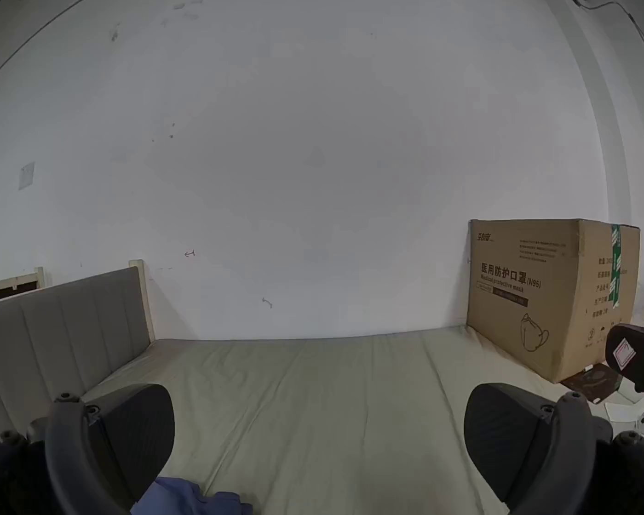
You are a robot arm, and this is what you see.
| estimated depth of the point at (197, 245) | 1043 mm |
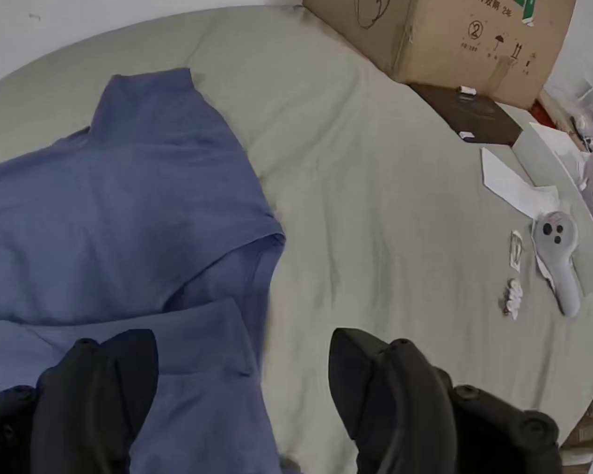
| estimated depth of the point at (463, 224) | 258 mm |
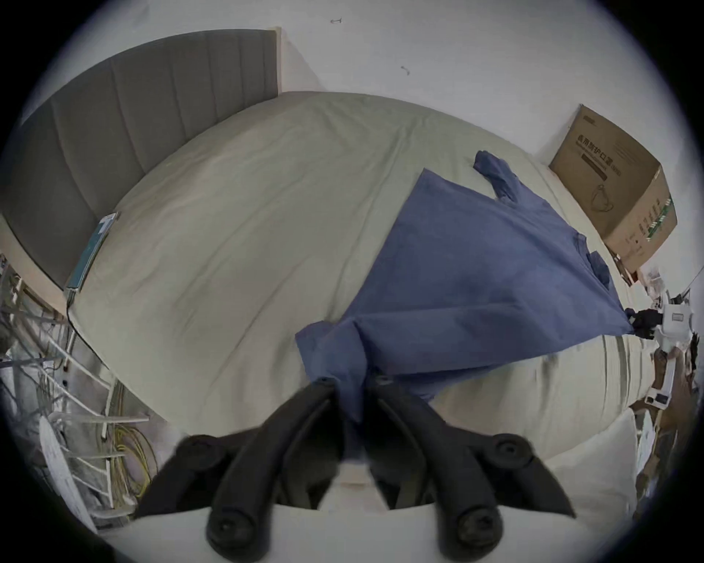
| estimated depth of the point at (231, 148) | 316 mm |
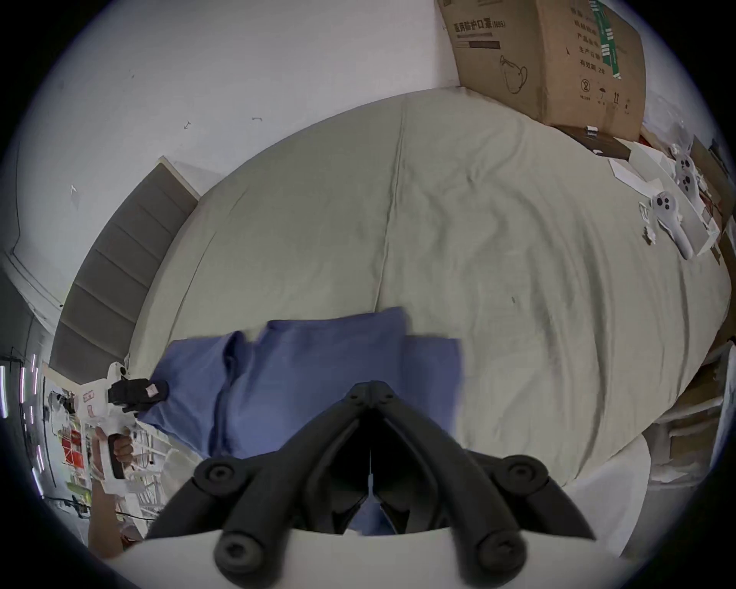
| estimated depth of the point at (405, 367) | 179 mm |
